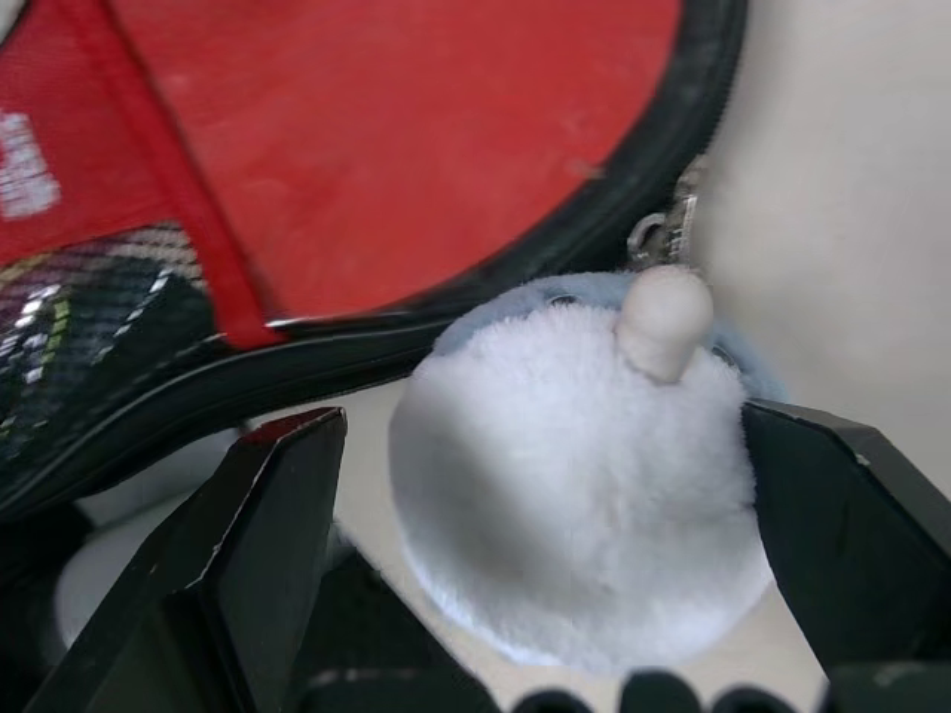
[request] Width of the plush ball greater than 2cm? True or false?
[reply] true
